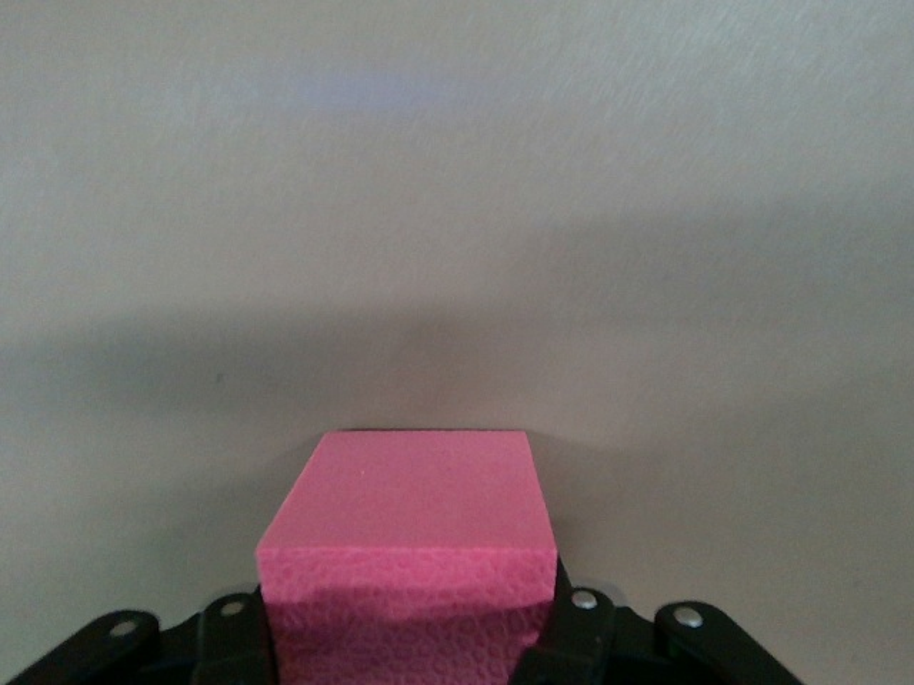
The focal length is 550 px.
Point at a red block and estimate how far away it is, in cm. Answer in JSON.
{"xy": [407, 557], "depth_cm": 10.5}
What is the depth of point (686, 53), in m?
0.134
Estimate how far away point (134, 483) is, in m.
0.175
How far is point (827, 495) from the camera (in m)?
0.163
